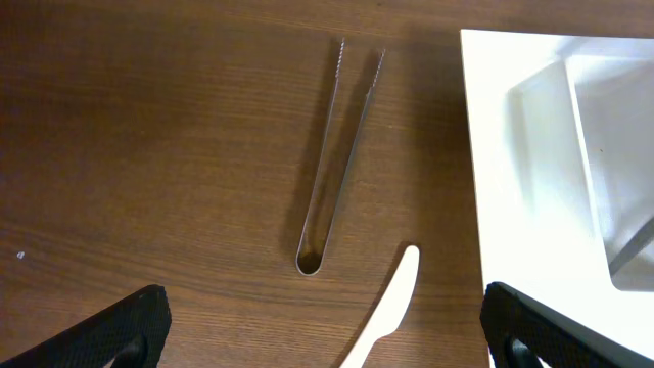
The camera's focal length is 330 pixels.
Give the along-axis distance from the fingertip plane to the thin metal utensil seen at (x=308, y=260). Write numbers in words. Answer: Sixteen centimetres
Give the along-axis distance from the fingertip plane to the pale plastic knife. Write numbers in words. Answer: Twelve centimetres
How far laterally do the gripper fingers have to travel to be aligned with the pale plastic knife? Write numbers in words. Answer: Right: five centimetres
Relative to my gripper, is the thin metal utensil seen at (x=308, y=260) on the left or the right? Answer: Left
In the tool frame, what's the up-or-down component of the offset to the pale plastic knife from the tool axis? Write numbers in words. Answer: Down: fifteen centimetres
